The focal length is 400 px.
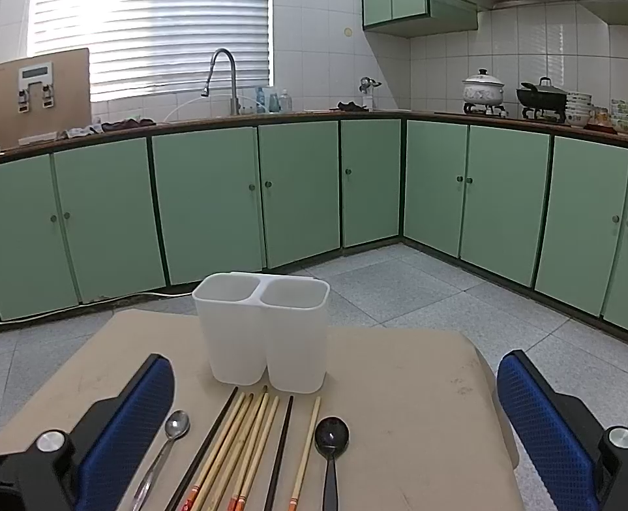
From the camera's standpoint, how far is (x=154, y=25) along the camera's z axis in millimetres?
1791

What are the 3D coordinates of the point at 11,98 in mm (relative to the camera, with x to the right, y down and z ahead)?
(-1362, -675, 1301)

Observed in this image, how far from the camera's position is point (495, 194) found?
166.9cm

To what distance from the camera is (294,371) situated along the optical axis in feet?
1.43

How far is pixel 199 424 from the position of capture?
0.40m

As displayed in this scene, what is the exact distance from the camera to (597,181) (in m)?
1.20

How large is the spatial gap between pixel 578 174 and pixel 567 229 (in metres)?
0.23

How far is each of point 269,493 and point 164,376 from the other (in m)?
0.27

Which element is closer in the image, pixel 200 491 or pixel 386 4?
pixel 200 491

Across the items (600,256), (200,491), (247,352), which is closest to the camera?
(200,491)

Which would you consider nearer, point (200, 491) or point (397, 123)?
point (200, 491)

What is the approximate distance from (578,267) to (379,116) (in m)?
1.26

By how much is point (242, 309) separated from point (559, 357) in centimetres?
127.0

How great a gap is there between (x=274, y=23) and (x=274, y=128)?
894mm

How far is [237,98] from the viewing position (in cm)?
212.6

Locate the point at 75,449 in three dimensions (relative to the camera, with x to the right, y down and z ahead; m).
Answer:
(-0.053, 0.043, 0.069)

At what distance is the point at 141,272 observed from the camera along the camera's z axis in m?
1.66

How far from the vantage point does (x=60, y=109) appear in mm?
1448

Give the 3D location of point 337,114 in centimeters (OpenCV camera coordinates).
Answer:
(11.2, -69.5, 189.4)

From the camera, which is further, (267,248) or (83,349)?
(267,248)

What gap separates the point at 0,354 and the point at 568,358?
7.239 ft

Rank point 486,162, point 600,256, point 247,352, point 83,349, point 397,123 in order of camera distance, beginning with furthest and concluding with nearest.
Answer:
point 397,123 > point 486,162 > point 600,256 > point 83,349 > point 247,352

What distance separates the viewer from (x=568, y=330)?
1349mm
